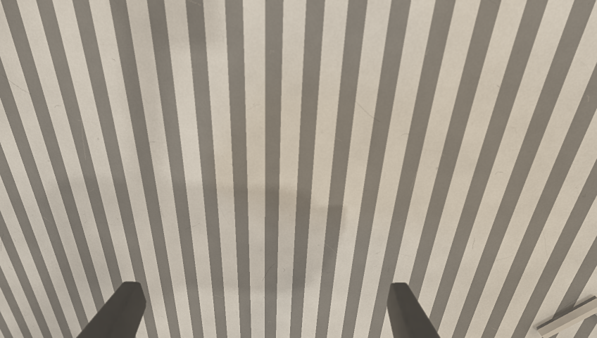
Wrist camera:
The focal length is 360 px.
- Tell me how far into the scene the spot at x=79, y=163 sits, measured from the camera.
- 0.174 m
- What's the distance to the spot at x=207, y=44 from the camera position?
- 0.142 m
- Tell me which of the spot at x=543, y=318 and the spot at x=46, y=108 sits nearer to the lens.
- the spot at x=46, y=108
